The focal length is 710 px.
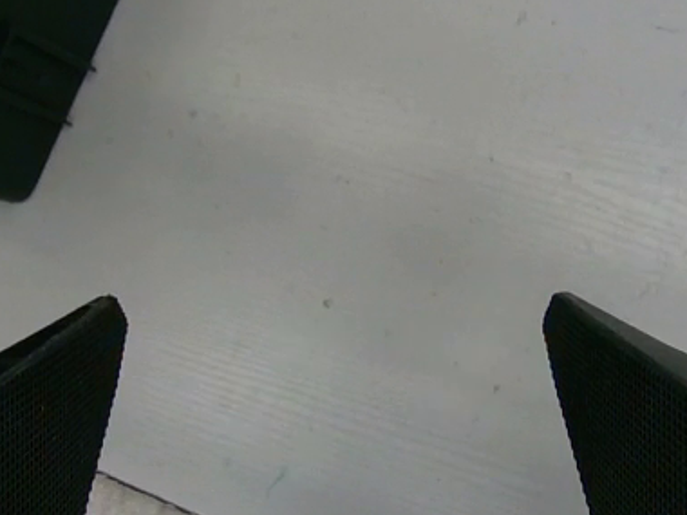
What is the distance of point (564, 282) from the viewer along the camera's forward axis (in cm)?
30.7

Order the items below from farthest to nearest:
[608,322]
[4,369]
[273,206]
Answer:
[273,206], [608,322], [4,369]

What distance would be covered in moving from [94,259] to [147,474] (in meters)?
0.113

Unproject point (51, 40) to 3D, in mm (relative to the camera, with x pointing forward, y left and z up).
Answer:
(344, 145, 107)

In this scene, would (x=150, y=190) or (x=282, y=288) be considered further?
(x=150, y=190)

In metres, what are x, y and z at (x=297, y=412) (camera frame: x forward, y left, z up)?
(0.336, 0.022, -0.072)

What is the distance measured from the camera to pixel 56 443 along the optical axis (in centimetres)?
11.7

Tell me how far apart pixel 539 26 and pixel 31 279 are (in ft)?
0.959

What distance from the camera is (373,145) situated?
33.8cm

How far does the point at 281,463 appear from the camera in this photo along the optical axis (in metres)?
0.336

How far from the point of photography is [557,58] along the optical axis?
31.7 cm

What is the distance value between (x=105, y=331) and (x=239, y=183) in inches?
8.75

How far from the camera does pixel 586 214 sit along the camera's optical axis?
307 mm

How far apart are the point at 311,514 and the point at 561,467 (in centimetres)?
11.3

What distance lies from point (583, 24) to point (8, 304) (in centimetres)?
32.8

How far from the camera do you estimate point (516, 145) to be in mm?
319

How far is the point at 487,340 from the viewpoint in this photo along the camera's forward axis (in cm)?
31.4

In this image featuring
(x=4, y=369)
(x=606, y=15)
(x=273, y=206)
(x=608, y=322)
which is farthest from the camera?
(x=273, y=206)

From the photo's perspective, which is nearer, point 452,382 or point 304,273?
point 452,382

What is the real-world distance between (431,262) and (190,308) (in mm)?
122

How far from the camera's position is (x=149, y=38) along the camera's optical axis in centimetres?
38.0

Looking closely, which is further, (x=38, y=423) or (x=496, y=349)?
(x=496, y=349)

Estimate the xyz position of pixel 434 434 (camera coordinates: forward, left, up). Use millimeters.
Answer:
(317, -40, -77)
